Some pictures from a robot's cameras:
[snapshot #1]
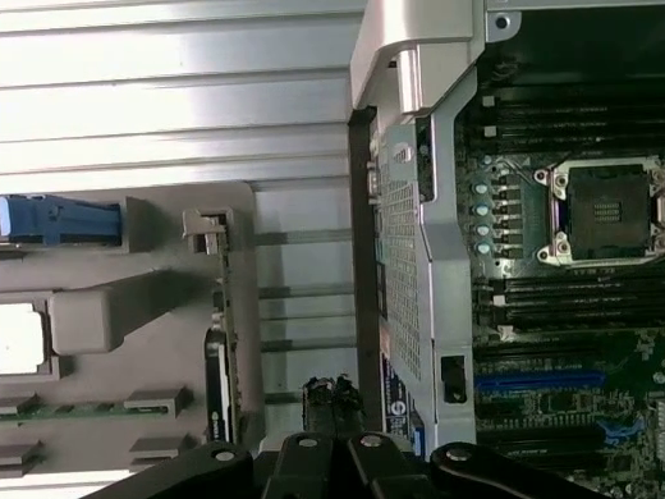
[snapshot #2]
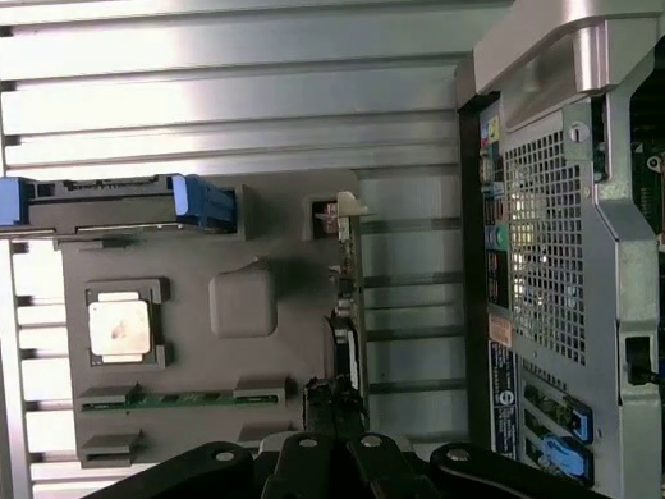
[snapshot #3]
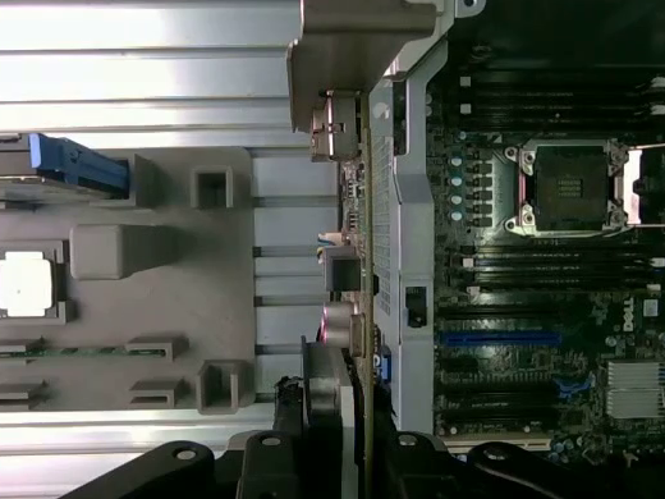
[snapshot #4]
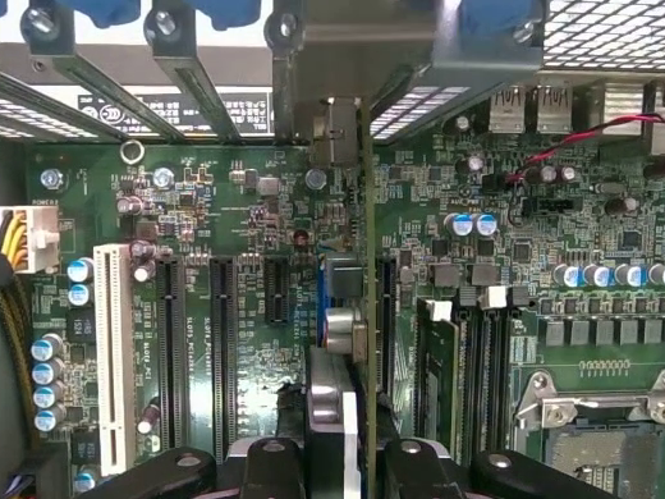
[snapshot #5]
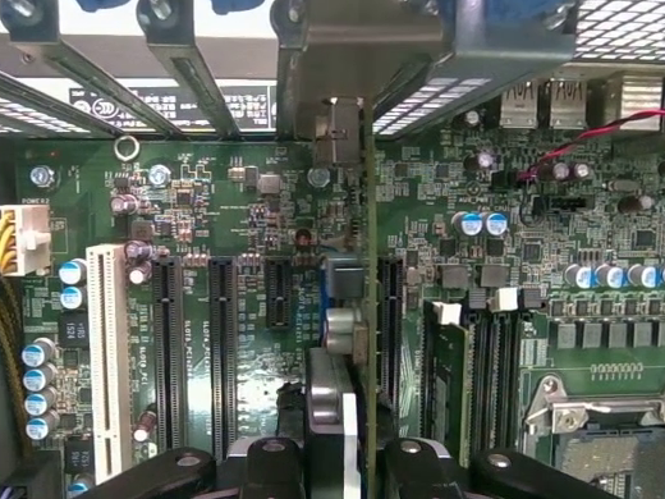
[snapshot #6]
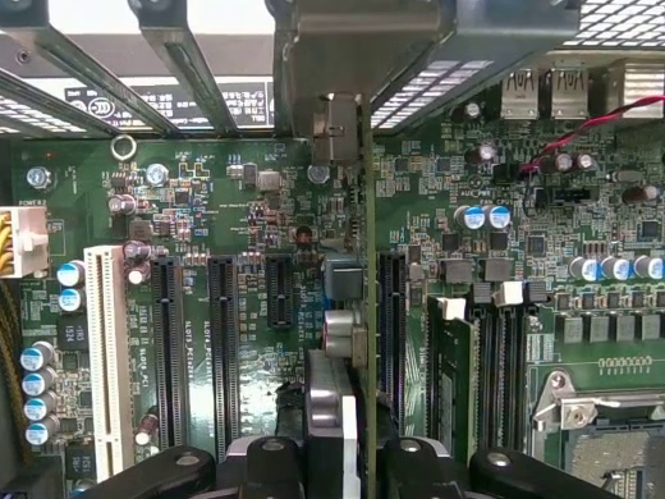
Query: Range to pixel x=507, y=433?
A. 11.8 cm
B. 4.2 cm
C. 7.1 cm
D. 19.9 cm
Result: D.
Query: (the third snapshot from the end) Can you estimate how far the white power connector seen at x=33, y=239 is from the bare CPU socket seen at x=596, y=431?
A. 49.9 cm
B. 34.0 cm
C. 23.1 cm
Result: C.
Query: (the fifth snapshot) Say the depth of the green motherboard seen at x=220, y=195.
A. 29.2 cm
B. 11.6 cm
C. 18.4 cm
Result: C.
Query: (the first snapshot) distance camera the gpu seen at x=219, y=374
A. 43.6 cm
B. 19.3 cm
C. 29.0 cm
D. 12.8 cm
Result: C.
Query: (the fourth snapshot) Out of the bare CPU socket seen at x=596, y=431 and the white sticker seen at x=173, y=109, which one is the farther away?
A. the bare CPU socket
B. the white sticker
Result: A.
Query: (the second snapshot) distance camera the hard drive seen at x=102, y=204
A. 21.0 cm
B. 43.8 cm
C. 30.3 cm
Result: A.
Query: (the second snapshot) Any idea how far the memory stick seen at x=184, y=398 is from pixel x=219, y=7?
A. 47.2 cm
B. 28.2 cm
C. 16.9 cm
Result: B.
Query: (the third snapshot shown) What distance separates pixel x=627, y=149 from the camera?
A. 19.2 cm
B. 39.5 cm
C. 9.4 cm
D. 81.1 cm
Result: B.
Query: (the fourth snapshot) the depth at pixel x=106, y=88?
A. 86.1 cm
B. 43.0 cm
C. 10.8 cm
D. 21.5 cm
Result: C.
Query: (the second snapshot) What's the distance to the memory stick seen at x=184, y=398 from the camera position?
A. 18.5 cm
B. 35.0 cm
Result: B.
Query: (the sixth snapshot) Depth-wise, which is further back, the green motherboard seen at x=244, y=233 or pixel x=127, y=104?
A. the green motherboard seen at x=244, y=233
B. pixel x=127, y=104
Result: A.
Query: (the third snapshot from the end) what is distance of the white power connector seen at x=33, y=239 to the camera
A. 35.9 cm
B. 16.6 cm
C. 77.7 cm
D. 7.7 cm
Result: B.
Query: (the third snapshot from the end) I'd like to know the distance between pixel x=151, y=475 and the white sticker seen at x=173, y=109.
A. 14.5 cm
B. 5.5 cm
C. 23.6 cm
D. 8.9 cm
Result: D.
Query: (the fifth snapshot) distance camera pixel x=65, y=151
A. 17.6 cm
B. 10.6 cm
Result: A.
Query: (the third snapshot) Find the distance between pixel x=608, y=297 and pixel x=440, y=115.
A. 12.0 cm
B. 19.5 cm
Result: B.
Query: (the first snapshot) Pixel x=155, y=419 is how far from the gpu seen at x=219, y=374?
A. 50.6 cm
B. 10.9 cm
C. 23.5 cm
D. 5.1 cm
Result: B.
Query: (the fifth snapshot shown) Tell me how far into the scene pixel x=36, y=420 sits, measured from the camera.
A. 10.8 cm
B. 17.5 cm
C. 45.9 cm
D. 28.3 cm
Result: B.
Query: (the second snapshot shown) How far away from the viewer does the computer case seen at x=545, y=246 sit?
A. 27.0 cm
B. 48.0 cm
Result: A.
